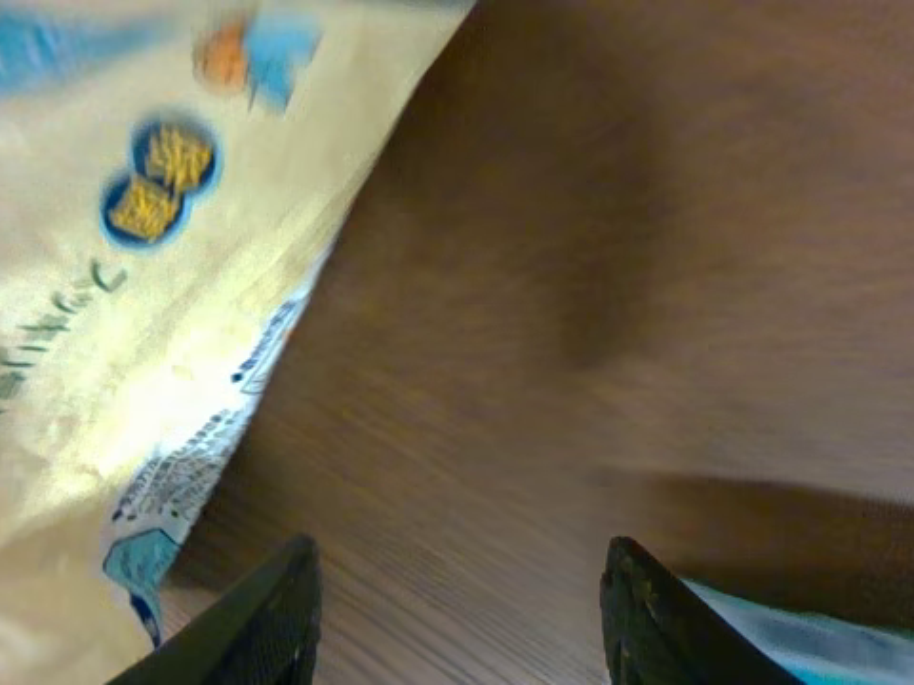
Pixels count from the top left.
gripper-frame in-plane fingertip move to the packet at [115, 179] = Left: 4.8 centimeters, up: 5.6 centimeters.
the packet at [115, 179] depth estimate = 8.6 centimeters.
